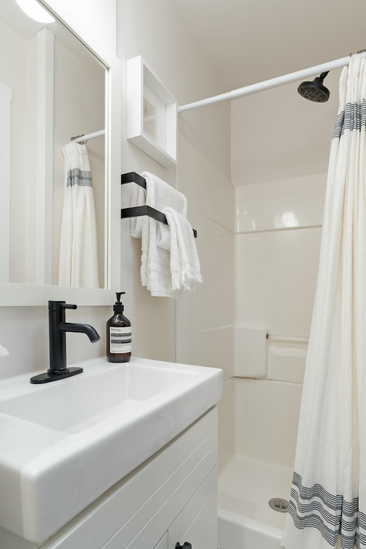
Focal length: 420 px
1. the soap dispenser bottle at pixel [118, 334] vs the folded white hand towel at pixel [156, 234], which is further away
the folded white hand towel
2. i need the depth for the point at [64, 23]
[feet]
about 3.9 feet
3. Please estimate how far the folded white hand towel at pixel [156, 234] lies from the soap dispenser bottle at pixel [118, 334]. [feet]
about 1.2 feet
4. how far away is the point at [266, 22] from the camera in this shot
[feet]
about 6.4 feet
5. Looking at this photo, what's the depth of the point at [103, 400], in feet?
about 3.6 feet
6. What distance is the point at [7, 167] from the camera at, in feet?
about 3.4 feet
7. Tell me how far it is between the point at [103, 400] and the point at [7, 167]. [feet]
about 2.1 feet
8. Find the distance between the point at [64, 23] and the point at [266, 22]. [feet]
about 3.8 feet
